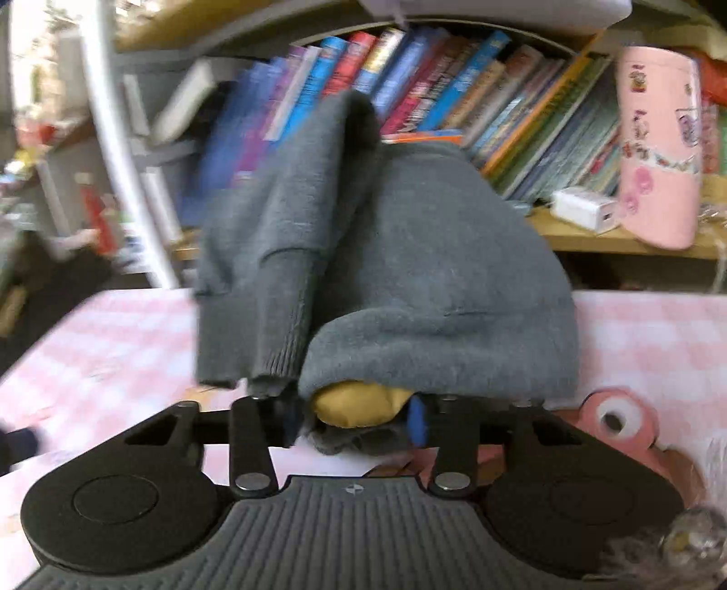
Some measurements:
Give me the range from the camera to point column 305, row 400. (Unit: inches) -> About 4.8 in.
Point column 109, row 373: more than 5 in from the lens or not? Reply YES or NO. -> YES.
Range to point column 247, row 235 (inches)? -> About 7.0 in.
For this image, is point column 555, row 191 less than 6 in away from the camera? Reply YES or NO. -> NO.
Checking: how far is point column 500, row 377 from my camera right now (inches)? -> About 4.7 in.
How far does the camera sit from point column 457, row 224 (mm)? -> About 153 mm.
